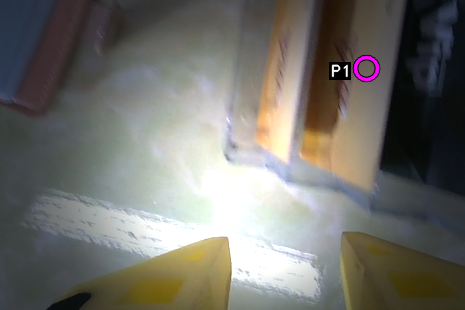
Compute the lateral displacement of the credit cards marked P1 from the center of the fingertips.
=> 2.7 cm to the right
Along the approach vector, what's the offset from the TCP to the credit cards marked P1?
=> 4.1 cm
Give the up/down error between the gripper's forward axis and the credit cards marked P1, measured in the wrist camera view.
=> 3.7 cm up
